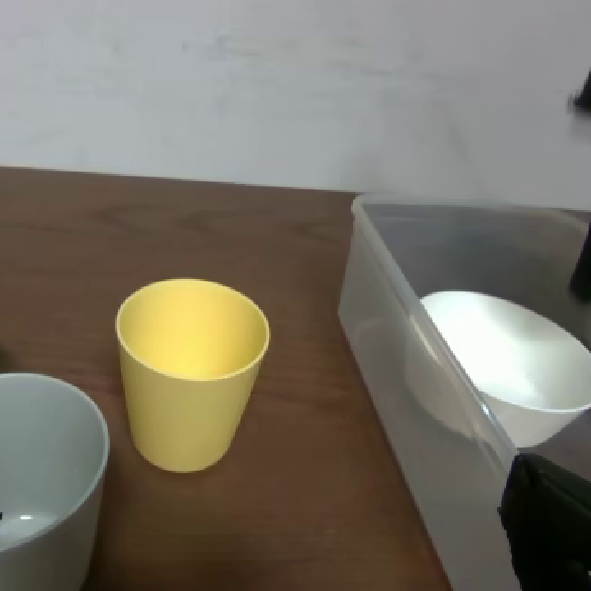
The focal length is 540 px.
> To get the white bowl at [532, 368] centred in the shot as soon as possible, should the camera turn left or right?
Right.
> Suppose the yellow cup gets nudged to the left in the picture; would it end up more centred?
No.
